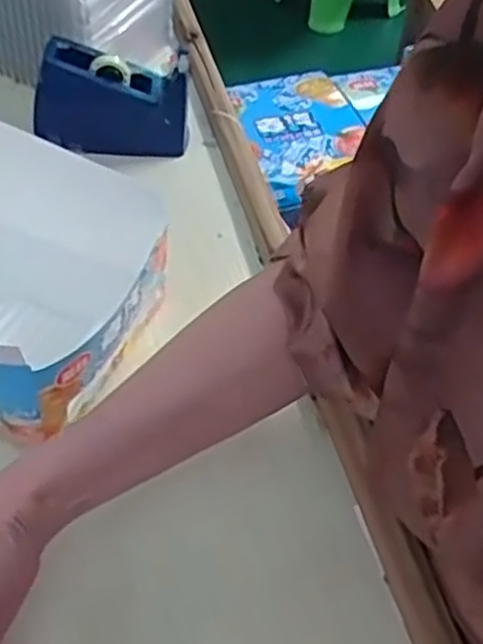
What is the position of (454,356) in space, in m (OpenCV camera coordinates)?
(0.085, 0.013, 0.308)

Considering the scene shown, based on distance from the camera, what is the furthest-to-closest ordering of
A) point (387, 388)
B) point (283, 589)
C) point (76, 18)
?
1. point (76, 18)
2. point (283, 589)
3. point (387, 388)

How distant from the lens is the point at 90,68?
2.027ft

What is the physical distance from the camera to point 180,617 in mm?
479

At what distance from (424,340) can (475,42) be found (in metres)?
0.128

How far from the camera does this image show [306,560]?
513 mm

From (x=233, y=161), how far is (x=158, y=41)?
178 millimetres

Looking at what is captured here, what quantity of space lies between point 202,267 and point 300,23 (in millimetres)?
1553

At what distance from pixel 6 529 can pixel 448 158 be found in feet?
0.874

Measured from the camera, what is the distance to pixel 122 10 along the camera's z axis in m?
0.664

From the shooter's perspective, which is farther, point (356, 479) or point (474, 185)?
point (356, 479)

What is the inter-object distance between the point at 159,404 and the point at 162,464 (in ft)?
0.130

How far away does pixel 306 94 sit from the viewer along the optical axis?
0.783 m

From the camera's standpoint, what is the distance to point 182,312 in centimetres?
56.9

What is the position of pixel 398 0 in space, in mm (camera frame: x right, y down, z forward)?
(427, -877, 1993)

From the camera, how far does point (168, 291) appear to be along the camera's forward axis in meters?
0.565

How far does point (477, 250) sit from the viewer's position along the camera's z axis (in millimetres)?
273

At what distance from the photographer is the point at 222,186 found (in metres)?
0.650

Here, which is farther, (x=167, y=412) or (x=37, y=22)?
(x=37, y=22)

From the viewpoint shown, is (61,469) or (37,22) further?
(37,22)

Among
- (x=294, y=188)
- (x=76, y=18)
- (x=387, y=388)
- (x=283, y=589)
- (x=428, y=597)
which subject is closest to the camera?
(x=387, y=388)

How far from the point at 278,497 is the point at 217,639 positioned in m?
0.093

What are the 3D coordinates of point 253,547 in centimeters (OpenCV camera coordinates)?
(0.7, 14.4, 50.4)
